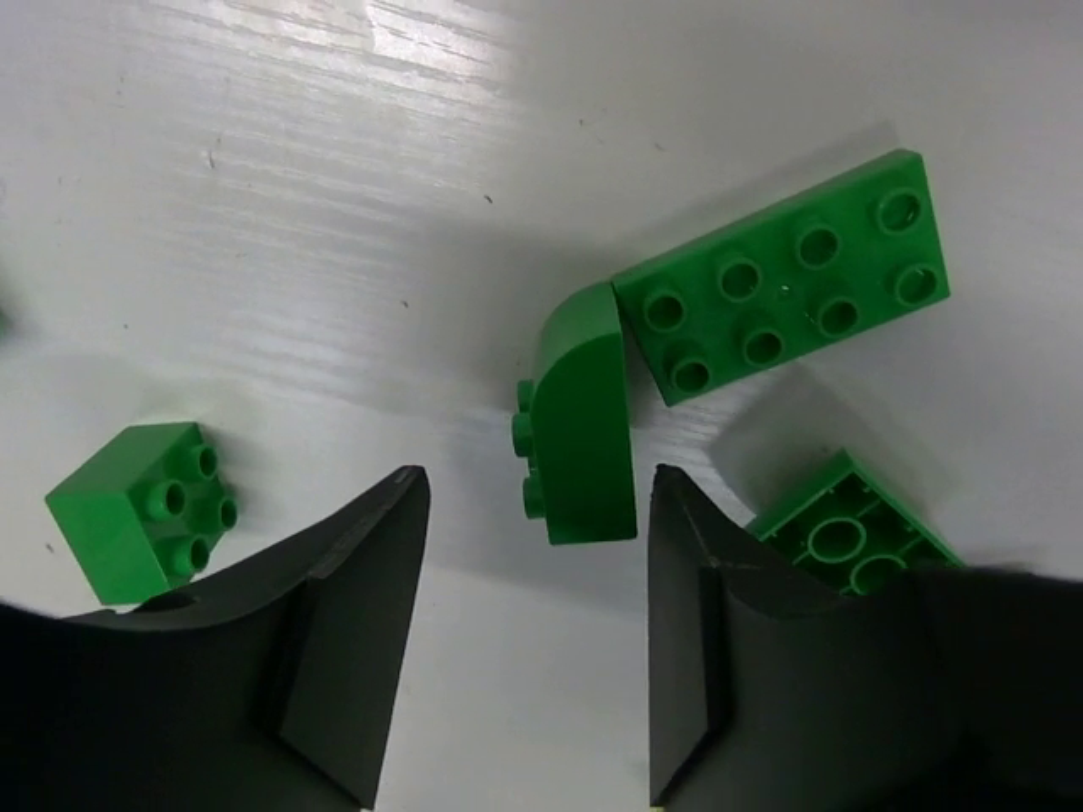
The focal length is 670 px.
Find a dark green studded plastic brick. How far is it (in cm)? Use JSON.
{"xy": [569, 427], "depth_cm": 12.8}
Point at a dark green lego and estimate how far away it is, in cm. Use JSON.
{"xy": [144, 511], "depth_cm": 14.6}
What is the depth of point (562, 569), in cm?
18.5
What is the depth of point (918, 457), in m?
0.17
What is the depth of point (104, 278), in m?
0.15
